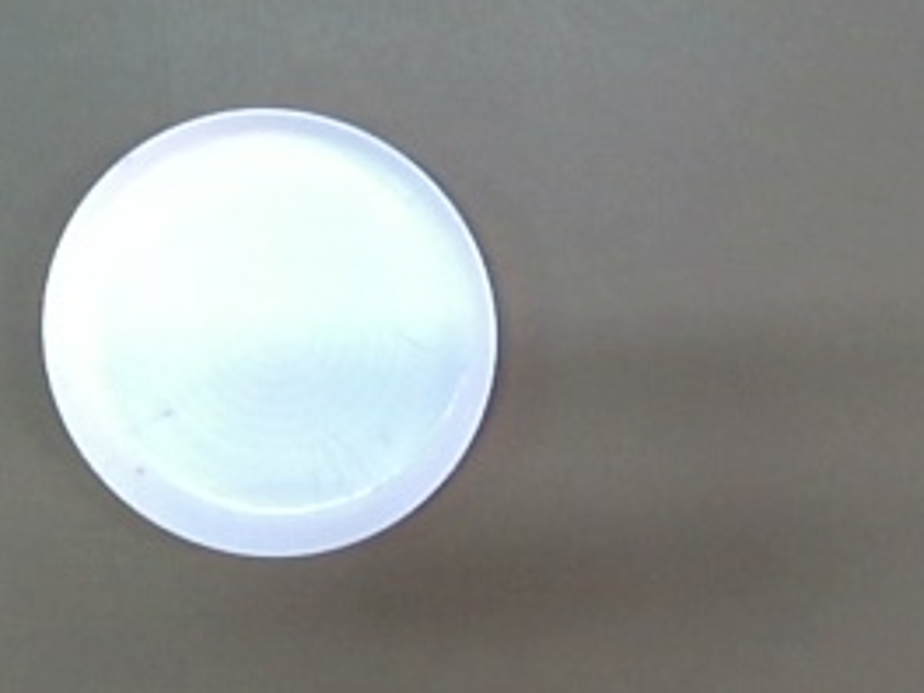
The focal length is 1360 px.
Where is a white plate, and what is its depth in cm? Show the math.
Position in the image: (267, 323)
Edge pixels: (108, 171), (430, 493)
Size in pixels = sqrt((430 - 108)**2 + (493 - 171)**2) = 455 px
Real size ~ 18.4 cm
Depth = focal length * real size / size in pixels = 1360 * 18.4 / 455 = 55.0 cm
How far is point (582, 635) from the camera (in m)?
0.586
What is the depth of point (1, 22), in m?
0.543
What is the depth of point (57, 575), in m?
0.582
